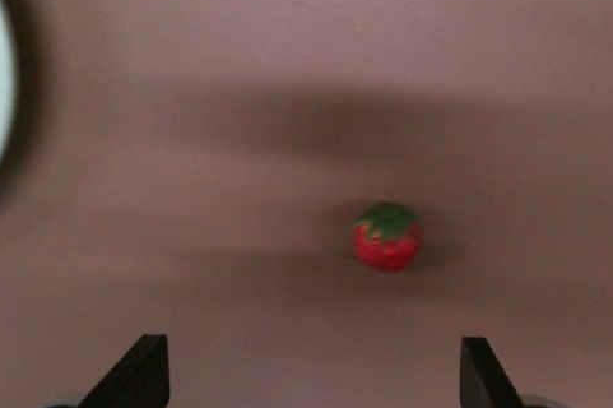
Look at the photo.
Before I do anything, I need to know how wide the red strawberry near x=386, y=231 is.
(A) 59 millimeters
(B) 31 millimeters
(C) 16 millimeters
(B) 31 millimeters
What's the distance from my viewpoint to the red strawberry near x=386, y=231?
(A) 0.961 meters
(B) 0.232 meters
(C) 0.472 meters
(B) 0.232 meters
